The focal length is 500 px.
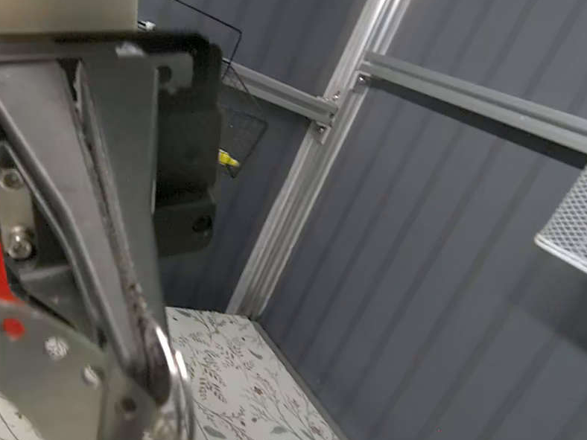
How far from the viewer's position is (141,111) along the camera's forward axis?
0.120 metres

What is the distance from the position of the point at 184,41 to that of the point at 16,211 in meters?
0.074

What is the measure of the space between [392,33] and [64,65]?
81.0 centimetres

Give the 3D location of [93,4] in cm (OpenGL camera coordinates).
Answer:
(-5.9, 6.0, -13.9)

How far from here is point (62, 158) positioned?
10.2 cm

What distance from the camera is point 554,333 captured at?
0.626 metres

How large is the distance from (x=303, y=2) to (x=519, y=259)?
451 millimetres

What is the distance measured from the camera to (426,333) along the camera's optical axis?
0.730 m

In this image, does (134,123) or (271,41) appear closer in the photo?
(134,123)

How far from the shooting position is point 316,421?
0.753m

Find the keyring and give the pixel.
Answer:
(24,340)

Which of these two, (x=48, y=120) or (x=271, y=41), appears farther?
(x=271, y=41)

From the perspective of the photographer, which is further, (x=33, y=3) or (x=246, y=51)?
(x=246, y=51)

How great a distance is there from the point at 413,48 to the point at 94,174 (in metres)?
0.798

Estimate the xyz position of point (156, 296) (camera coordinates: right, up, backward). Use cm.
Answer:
(-2.6, -1.4, -9.2)

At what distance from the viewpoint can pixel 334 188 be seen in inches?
35.50

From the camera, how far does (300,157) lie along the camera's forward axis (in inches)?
35.77

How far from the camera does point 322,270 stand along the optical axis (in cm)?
88.7
